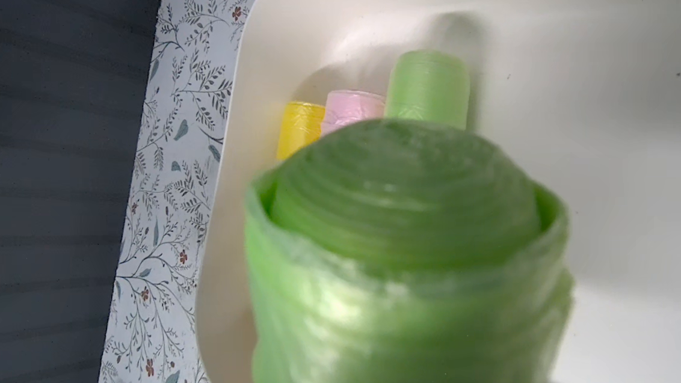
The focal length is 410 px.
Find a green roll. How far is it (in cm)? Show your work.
Pixel: (430, 76)
Opposite edges: (390, 80), (469, 93)
Apparent size = √((469 − 390)² + (93 − 80)²) = 80 px
Actual size ≈ 4.4 cm
Depth = focal length × actual size ÷ apparent size = 410 × 4.4 ÷ 80 = 22.6 cm
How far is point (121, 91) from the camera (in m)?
0.567
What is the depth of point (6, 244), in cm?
48.7
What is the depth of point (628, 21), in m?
0.198
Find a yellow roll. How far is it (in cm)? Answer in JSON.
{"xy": [302, 113], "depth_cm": 27.4}
